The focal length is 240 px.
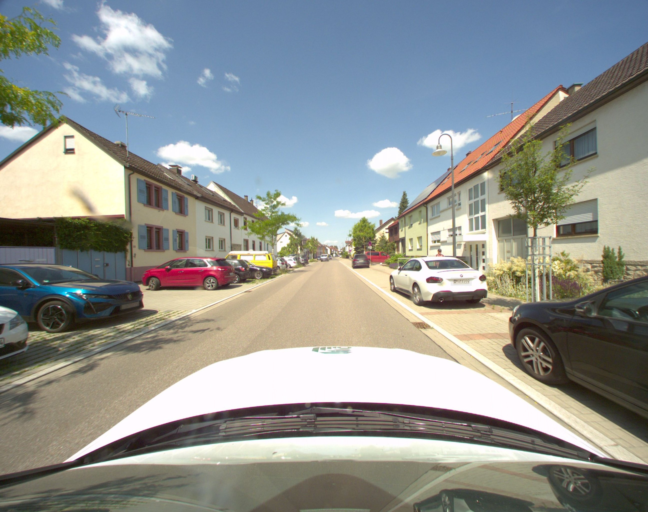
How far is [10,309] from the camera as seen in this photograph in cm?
386

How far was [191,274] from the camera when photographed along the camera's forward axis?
11.7 metres

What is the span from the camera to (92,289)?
5567 mm

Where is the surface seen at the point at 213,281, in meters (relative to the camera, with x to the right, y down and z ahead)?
(-5.57, 1.28, 11.70)

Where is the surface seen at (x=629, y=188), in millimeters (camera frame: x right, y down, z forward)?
(9867, -2147, 7957)

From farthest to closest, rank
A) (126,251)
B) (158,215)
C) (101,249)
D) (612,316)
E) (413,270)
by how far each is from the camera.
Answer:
(158,215), (126,251), (101,249), (413,270), (612,316)

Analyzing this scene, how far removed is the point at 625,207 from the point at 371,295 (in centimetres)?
889

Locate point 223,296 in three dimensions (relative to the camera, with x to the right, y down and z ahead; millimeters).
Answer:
(-4323, 1687, 9962)

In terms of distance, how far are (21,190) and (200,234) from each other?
10.5 m

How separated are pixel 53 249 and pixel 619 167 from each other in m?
22.2

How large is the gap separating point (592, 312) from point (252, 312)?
21.6 feet

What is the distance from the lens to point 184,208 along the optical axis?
20.2 m

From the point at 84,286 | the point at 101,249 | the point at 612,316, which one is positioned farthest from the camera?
the point at 101,249

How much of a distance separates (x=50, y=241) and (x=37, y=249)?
1030 millimetres

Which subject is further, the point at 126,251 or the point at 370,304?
the point at 126,251

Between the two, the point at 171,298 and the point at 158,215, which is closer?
the point at 171,298

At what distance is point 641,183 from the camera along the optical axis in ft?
25.0

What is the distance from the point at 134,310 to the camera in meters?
6.35

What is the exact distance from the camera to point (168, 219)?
1815cm

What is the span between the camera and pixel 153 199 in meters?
16.7

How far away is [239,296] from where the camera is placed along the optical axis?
9.87 metres

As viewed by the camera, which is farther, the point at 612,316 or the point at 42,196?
the point at 42,196

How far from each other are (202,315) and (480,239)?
16187 mm
